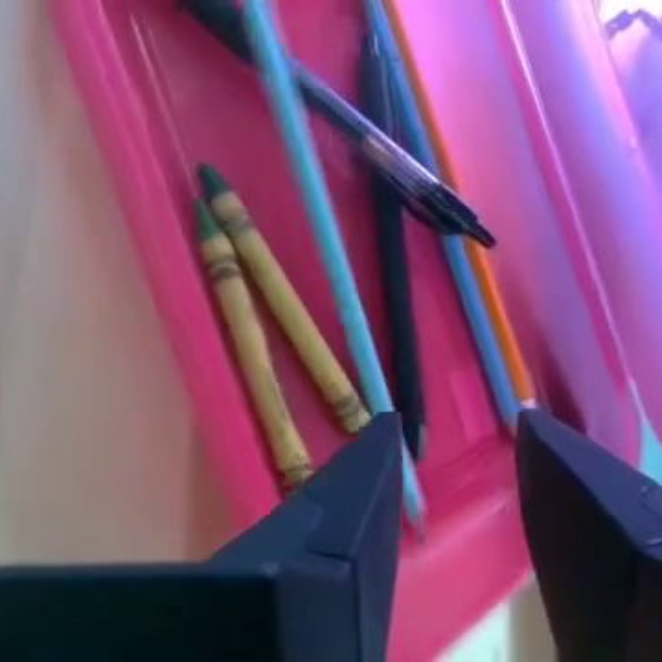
Left or right: which way does the black pen at pixel (377, 92) travel to reach the yellow-green crayon at pixel (263, 267) in this shot?
Options: right | left
left

in the picture, is the black pen at pixel (377, 92) down or up relative to the yellow-green printed stick at pixel (291, 460)?
Options: up | down
up

Answer right or left: which side of the yellow-green printed stick at pixel (291, 460) is the gripper on in the image?
Options: right | left
right

